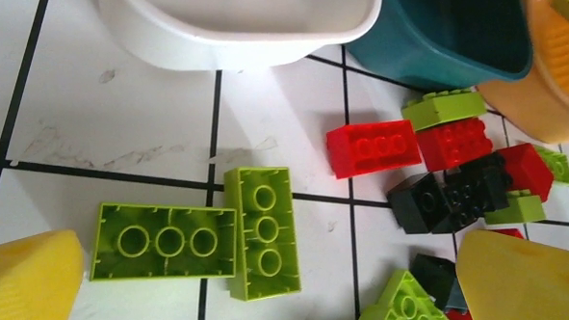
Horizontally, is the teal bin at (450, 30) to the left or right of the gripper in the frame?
Right.
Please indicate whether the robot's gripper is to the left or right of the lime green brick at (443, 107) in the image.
Left.
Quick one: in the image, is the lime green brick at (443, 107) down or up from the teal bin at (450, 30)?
Down.
